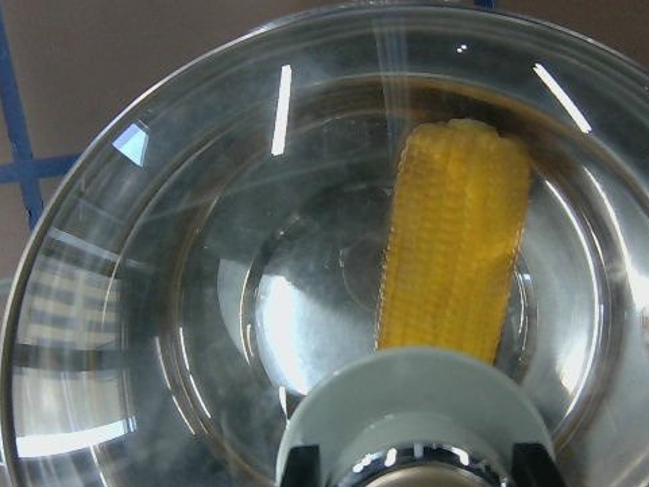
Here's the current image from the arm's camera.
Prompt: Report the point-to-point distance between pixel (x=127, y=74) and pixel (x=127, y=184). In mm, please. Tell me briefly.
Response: Going straight from pixel (x=127, y=74) to pixel (x=127, y=184) covers 147 mm.

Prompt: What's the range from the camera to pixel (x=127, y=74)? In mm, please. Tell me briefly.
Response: The distance from the camera to pixel (x=127, y=74) is 316 mm.

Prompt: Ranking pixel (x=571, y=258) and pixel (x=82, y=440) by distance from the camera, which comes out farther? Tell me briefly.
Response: Checking pixel (x=571, y=258) against pixel (x=82, y=440), the farther from the camera turns out to be pixel (x=571, y=258).

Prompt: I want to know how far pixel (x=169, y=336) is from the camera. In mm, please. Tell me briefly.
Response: The camera is separated from pixel (x=169, y=336) by 249 mm.

